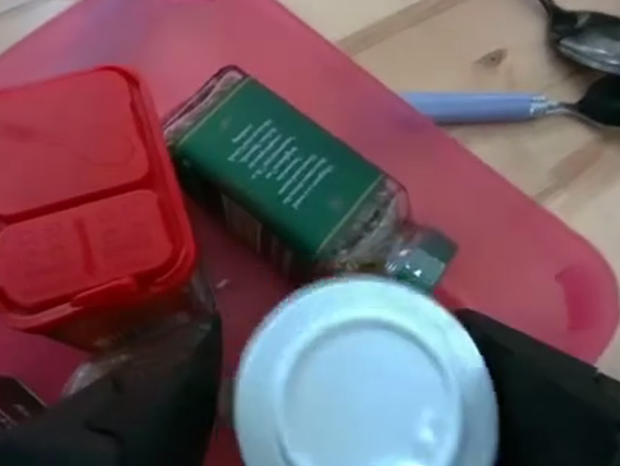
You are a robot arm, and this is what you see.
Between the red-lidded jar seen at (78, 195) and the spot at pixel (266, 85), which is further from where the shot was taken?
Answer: the spot at pixel (266, 85)
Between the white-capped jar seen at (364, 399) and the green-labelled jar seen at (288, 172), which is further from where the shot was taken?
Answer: the green-labelled jar
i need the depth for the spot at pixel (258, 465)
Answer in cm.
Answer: roughly 7.6 cm
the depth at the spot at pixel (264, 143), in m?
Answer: roughly 0.166 m
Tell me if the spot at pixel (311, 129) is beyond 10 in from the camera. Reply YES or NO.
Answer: NO
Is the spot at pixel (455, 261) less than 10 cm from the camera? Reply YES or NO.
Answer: NO
